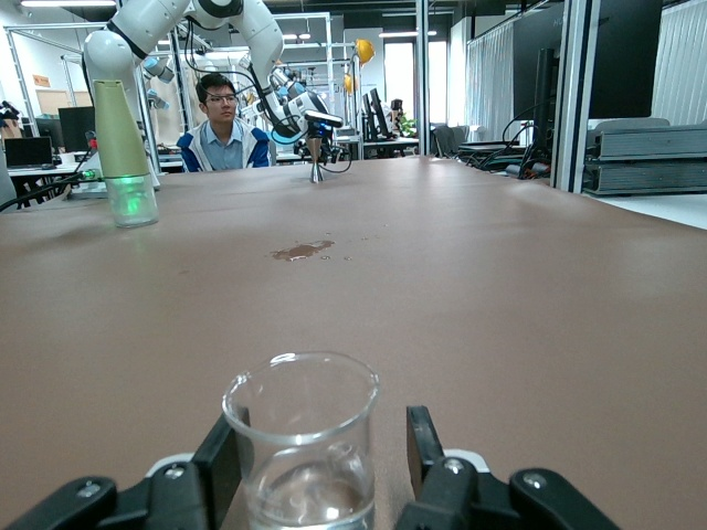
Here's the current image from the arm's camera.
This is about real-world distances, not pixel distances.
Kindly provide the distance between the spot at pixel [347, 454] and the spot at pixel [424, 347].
141mm
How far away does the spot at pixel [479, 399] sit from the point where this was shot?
223mm
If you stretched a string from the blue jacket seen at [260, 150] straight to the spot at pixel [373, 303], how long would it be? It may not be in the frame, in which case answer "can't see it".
2112mm
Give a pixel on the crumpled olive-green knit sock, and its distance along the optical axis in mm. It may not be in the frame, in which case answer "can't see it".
can't see it
